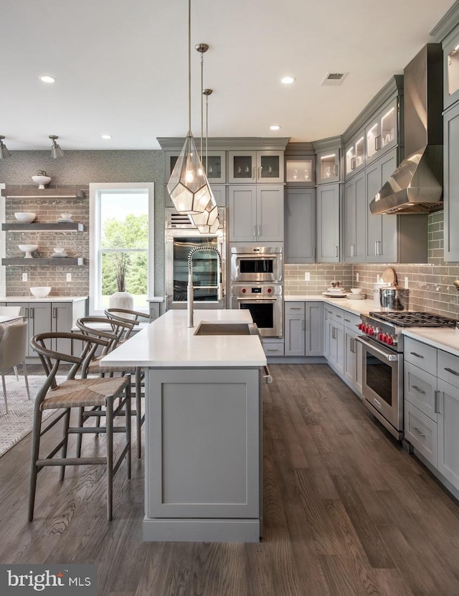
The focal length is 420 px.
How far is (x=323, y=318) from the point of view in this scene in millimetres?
5535

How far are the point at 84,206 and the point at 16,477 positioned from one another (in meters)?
4.19

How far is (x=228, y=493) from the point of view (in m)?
2.00

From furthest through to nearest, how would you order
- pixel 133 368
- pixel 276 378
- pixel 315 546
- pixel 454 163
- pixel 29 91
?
pixel 276 378
pixel 29 91
pixel 133 368
pixel 454 163
pixel 315 546

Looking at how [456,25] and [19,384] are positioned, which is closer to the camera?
[456,25]

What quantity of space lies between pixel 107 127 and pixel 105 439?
3.59 m

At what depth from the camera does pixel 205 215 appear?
9.99 feet

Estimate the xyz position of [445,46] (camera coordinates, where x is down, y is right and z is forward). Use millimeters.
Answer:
(-1784, 1537, 2984)

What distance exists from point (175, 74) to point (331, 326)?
10.6 feet

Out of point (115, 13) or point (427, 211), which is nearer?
point (115, 13)

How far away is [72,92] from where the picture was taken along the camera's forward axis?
159 inches

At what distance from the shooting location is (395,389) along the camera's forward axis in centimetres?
305

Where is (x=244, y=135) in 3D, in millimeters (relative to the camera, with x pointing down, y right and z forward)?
(-2077, 188, 5355)

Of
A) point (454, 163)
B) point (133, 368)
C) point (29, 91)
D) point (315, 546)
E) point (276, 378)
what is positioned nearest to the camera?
point (315, 546)

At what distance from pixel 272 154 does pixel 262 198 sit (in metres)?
0.59

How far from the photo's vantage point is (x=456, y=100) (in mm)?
2758

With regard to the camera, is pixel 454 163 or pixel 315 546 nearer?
pixel 315 546

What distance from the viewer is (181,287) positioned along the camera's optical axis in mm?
5465

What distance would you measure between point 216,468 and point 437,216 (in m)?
2.85

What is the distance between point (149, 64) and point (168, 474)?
3180 mm

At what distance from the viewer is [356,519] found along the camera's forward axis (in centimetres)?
216

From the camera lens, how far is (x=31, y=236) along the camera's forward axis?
5988mm

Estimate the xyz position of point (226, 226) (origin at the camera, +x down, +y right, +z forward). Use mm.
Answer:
(-937, -42, 5484)
